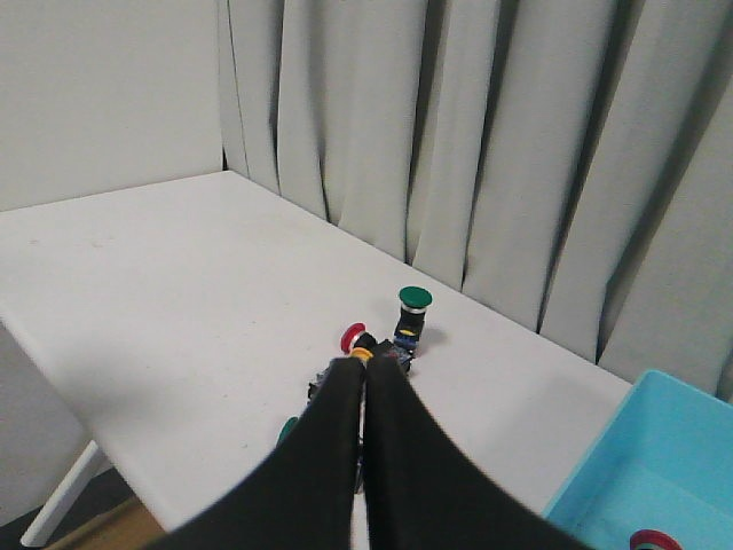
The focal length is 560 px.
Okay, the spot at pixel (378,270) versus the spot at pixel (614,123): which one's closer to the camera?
spot at pixel (614,123)

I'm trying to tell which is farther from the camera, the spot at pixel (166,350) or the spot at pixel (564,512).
spot at pixel (166,350)

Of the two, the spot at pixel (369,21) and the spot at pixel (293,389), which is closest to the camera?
spot at pixel (293,389)

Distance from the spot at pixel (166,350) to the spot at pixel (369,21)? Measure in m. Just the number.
0.466

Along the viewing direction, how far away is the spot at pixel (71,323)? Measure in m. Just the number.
0.633

